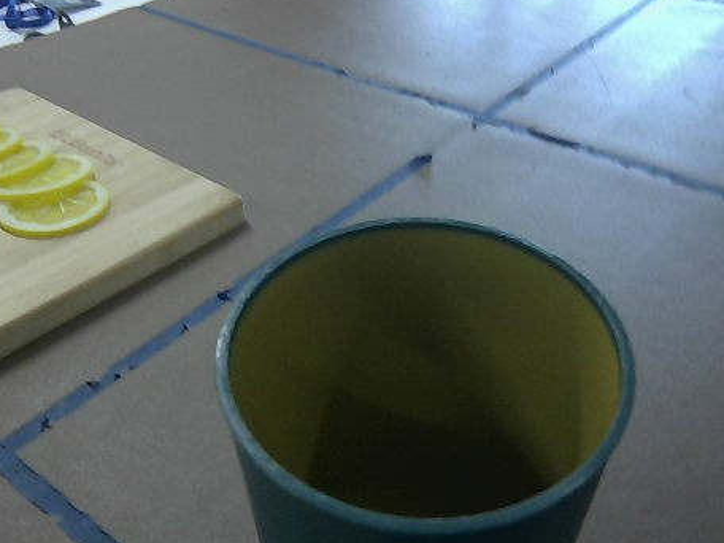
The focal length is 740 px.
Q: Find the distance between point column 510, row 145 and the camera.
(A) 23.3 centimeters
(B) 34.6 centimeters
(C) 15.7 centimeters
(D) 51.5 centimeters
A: D
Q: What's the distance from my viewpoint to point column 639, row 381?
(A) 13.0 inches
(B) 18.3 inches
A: A
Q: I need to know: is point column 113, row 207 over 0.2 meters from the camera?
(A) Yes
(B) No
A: A
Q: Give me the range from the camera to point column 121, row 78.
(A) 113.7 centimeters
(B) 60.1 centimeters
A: B
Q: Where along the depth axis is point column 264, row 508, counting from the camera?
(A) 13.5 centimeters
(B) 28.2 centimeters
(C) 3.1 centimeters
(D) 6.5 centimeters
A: A
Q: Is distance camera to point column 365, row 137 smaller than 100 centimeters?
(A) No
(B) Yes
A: B
